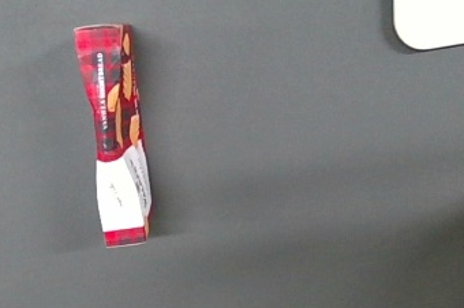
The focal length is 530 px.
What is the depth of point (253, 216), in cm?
63.3
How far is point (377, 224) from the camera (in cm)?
63.9
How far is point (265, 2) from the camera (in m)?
0.56
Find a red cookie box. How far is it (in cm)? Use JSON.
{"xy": [116, 136], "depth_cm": 49.7}
